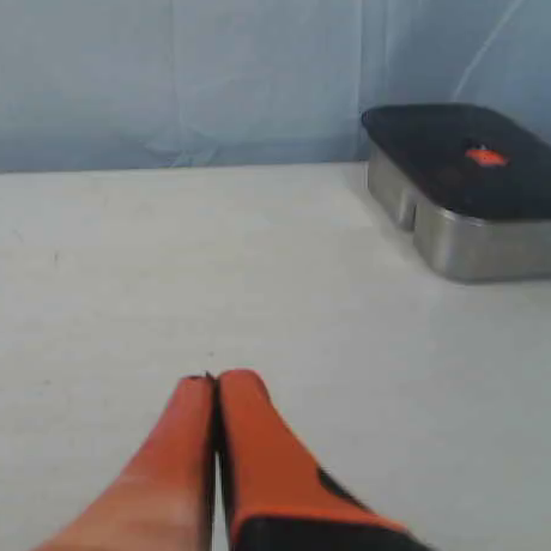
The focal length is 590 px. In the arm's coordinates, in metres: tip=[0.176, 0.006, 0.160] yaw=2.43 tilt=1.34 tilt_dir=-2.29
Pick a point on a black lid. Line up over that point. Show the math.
Black lid: at (479, 189)
Going straight down, the gripper lands: below the picture
Gap right in the picture: about 0.222 m
Gap up in the picture: about 0.349 m
Picture right, in the arm's axes = (cos(yaw), sin(yaw)) = (cos(2.43), sin(2.43)) = (-0.757, 0.653)
Picture up, in the arm's axes = (-sin(yaw), cos(yaw)) = (-0.653, -0.757)
Move = gap right * picture right + gap up * picture up = 0.222 * (-0.757, 0.653) + 0.349 * (-0.653, -0.757) = (-0.396, -0.119) m
Goal = tip + move = (0.176, 0.006) + (-0.396, -0.119) = (-0.220, -0.113) m
Length of the move = sqrt((-0.396)^2 + (-0.119)^2) = 0.413 m
Lined up to begin with (within 0.02 m)? 0.413 >= 0.02, so no
